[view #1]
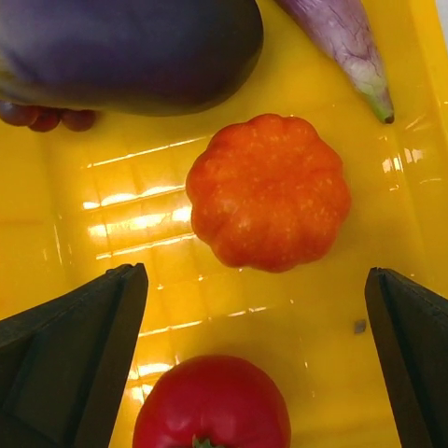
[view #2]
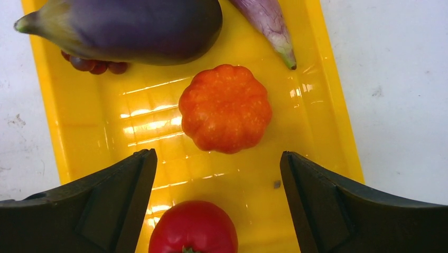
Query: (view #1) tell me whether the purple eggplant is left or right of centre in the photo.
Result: Left.
